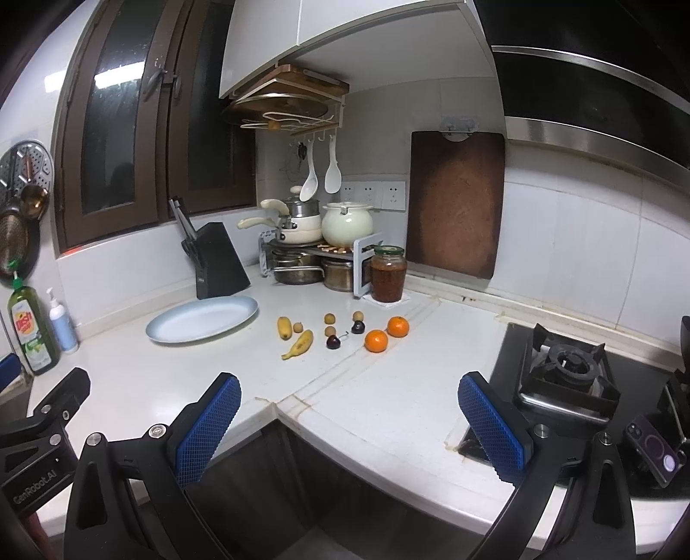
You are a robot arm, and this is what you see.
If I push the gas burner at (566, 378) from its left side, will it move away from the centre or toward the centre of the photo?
Away from the centre

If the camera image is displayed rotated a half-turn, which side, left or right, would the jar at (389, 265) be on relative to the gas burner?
Right

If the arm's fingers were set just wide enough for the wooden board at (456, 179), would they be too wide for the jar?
Yes

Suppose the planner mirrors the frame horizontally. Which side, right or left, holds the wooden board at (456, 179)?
Left

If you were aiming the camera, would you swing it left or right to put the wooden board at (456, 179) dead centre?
Right

